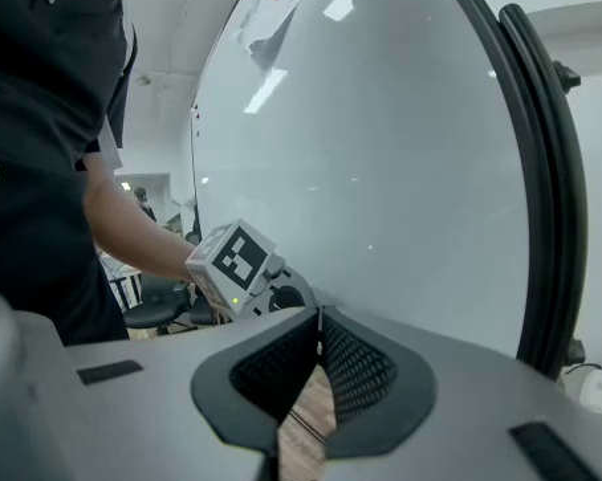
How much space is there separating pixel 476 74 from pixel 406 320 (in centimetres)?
24.2

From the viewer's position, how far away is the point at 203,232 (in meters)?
1.035

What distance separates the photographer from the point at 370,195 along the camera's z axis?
0.200 meters

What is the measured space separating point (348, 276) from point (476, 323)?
15.5 cm

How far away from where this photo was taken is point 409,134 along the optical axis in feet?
0.484

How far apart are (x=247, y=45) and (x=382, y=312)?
59.4cm

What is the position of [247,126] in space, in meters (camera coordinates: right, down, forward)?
(-0.124, -0.247, 0.395)

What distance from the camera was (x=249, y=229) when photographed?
0.230 m

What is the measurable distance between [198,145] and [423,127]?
1005 millimetres

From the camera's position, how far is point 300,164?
0.280 m

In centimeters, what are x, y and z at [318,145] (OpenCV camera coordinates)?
(2.2, -12.4, 24.1)

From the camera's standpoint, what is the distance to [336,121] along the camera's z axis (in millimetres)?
208

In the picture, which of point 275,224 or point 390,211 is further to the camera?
point 275,224

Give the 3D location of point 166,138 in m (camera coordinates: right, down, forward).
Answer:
(-2.537, -1.779, 3.090)

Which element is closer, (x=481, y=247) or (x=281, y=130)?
(x=481, y=247)

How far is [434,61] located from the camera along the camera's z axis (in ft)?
0.345

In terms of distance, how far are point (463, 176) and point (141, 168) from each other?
13.618 ft

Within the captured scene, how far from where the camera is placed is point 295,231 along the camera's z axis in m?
0.331

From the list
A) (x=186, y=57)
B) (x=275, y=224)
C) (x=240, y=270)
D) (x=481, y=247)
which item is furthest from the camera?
(x=186, y=57)

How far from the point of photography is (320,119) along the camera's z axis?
0.228 metres

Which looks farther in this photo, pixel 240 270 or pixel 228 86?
pixel 228 86

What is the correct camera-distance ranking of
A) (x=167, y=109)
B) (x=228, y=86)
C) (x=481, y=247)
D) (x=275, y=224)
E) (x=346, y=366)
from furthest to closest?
(x=167, y=109) > (x=228, y=86) > (x=275, y=224) > (x=481, y=247) > (x=346, y=366)

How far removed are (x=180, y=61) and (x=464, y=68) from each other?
133.47 inches
